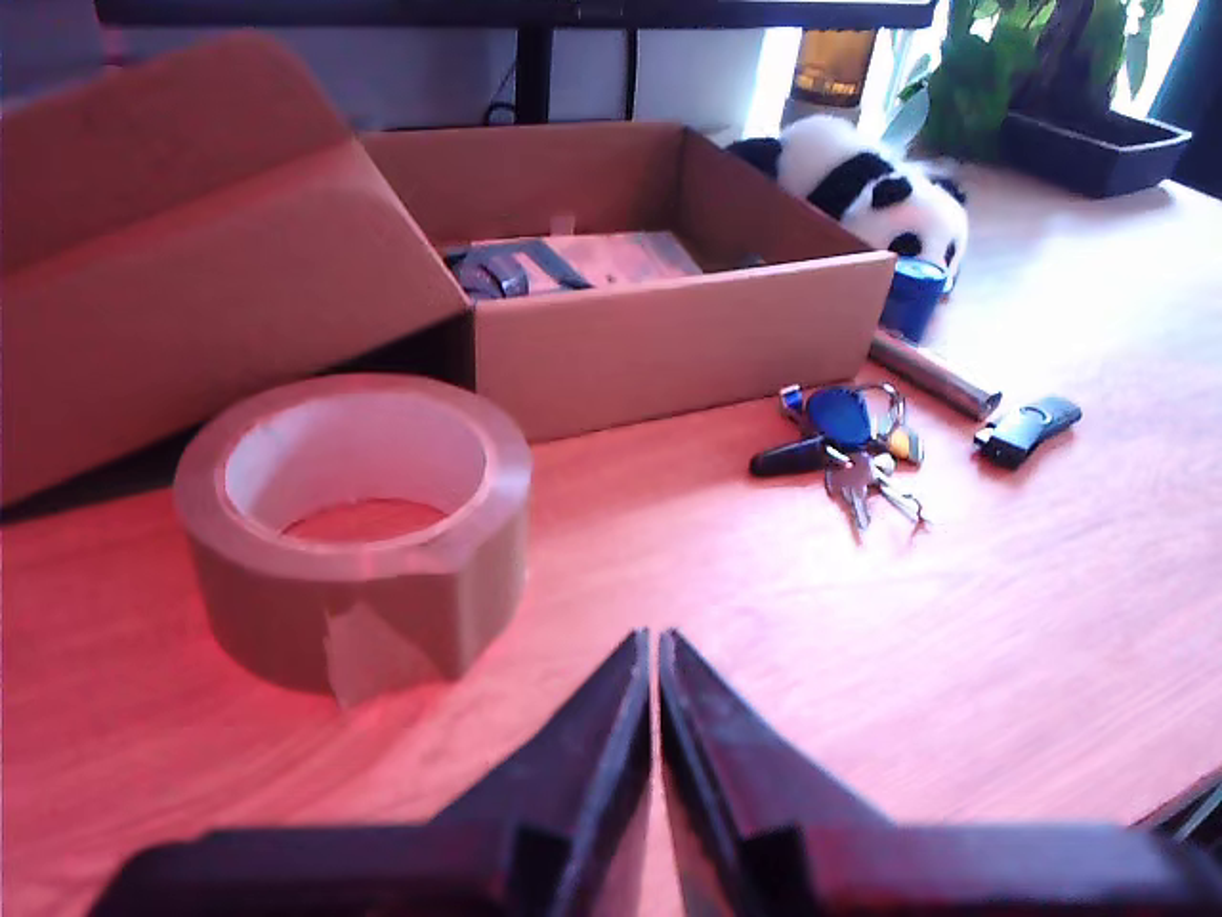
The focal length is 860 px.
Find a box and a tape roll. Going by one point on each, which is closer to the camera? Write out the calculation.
Box: at (579, 362), depth ≈ 35.4 cm
Tape roll: at (350, 619), depth ≈ 23.9 cm
Comparison: 23.9 < 35.4
Answer: tape roll
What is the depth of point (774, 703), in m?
0.275
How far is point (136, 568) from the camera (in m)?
0.292
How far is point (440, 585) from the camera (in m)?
0.242
